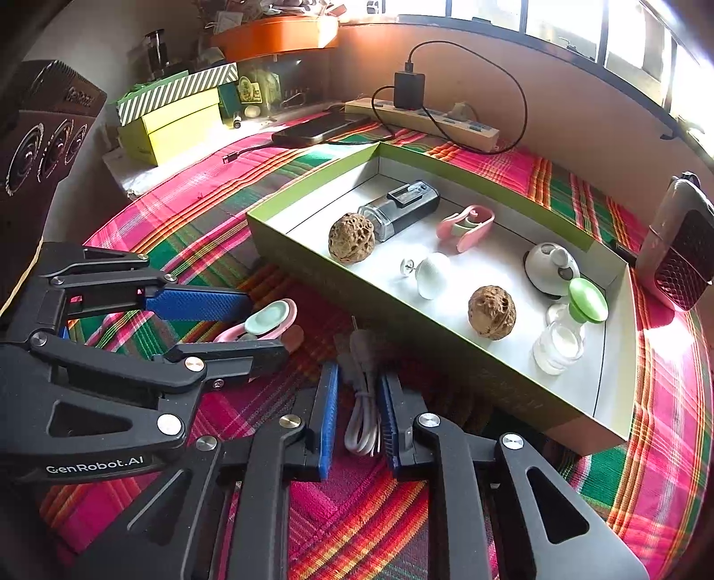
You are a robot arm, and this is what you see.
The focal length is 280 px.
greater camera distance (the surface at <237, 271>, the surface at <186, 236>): surface at <186, 236>
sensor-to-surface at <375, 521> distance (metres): 0.087
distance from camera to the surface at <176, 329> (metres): 0.144
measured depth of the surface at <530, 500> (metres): 0.042
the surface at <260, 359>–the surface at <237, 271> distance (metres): 0.085
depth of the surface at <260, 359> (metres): 0.111
